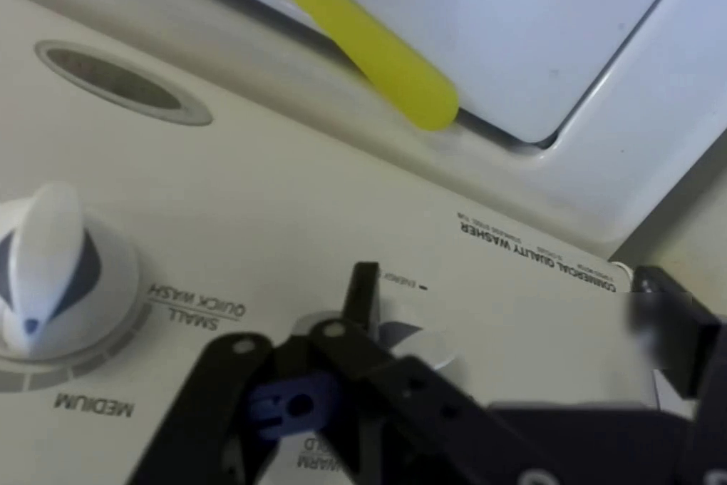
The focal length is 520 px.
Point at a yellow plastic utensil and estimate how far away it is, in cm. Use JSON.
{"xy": [415, 86], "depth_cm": 21.9}
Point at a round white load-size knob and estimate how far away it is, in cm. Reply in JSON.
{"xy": [40, 264], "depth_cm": 10.4}
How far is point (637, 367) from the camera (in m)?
0.246
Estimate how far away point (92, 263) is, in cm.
12.2
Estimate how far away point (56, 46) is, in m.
0.150
